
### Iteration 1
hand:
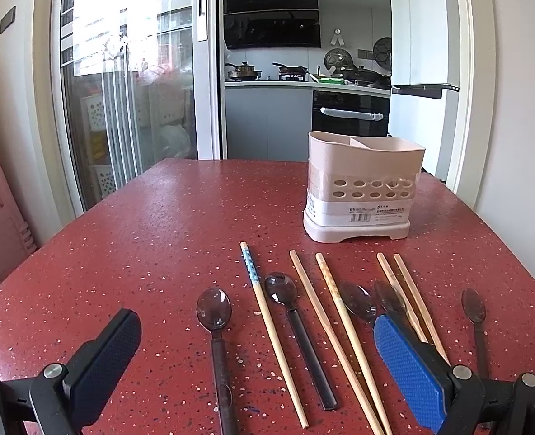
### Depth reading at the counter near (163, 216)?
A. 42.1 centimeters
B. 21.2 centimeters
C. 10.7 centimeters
A. 42.1 centimeters

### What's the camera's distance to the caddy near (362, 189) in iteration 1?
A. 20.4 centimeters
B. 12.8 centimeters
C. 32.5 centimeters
C. 32.5 centimeters

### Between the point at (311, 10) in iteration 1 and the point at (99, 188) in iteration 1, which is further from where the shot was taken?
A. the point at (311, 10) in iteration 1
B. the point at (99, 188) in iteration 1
A. the point at (311, 10) in iteration 1


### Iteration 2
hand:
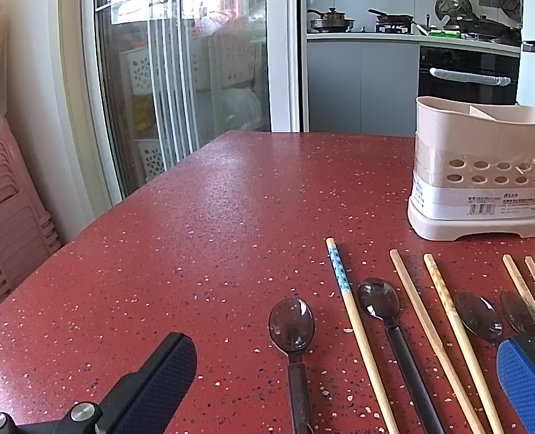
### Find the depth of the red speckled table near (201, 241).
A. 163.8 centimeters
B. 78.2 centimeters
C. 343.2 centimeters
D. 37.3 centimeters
D. 37.3 centimeters

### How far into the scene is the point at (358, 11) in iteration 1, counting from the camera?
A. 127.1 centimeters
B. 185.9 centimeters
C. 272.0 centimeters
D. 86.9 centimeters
B. 185.9 centimeters

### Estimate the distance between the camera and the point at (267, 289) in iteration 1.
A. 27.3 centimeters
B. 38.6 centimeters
A. 27.3 centimeters

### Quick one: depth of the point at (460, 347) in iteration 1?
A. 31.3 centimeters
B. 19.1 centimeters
B. 19.1 centimeters

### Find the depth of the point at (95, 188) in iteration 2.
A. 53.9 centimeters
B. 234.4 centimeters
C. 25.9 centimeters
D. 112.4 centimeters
D. 112.4 centimeters

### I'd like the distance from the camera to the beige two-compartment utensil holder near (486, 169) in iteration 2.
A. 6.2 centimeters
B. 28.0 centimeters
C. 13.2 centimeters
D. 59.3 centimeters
B. 28.0 centimeters

